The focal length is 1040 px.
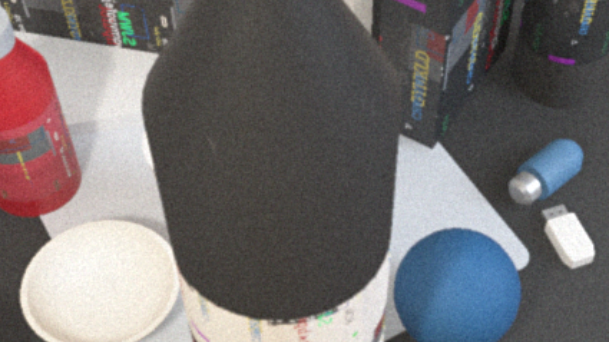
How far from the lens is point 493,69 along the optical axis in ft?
2.242

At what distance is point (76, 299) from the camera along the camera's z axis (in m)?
0.577

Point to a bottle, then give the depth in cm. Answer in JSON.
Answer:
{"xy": [277, 160], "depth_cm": 32.6}

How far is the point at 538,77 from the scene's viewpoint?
64.8 cm

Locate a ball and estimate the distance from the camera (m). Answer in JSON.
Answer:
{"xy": [456, 291], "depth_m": 0.506}

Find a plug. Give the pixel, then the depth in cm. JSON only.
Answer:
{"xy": [546, 172], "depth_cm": 60.0}

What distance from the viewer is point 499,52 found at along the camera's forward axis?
680 millimetres

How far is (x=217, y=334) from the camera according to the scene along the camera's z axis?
417 mm

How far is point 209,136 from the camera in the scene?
328 mm

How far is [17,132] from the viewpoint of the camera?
0.560 meters
